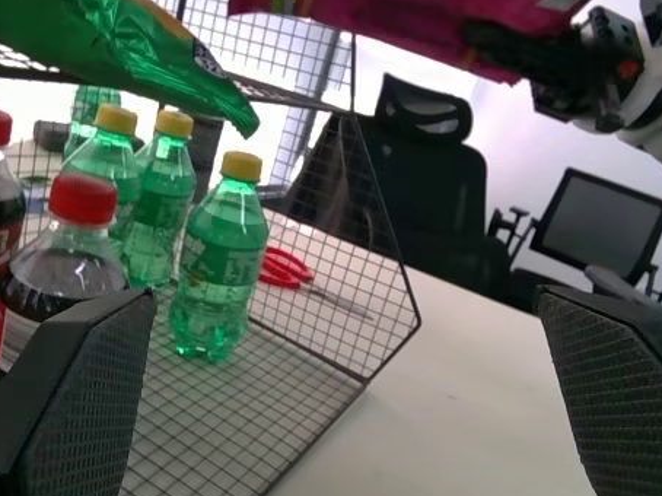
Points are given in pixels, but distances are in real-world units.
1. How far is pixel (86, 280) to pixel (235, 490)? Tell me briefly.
Somewhere around 15.1 cm.
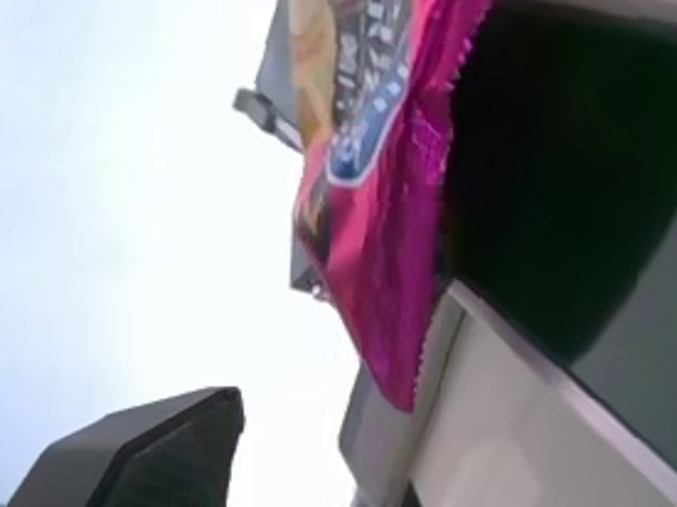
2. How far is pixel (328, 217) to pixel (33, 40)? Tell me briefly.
Somewhere around 64.5 cm.
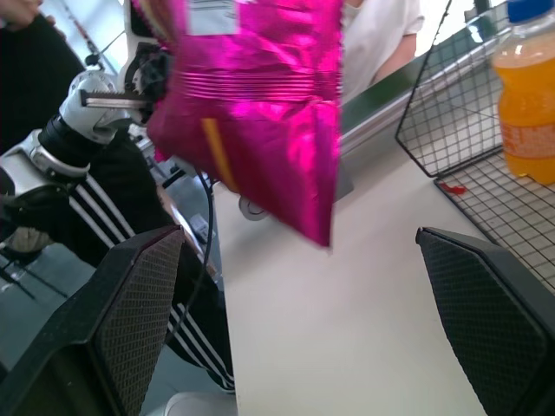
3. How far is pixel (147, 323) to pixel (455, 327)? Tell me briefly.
Somewhere around 7.3 cm.
